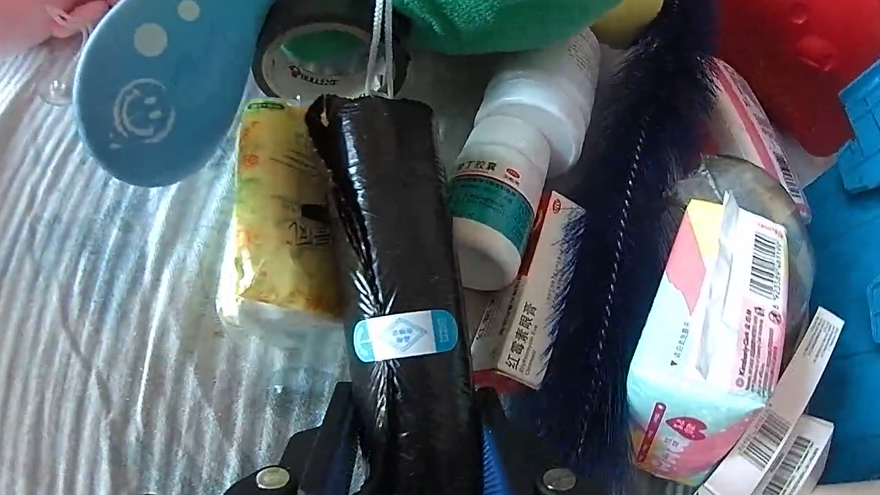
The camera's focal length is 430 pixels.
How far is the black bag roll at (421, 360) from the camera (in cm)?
10.5
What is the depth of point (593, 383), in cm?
13.8
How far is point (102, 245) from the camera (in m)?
0.124
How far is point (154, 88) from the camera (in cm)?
9.5
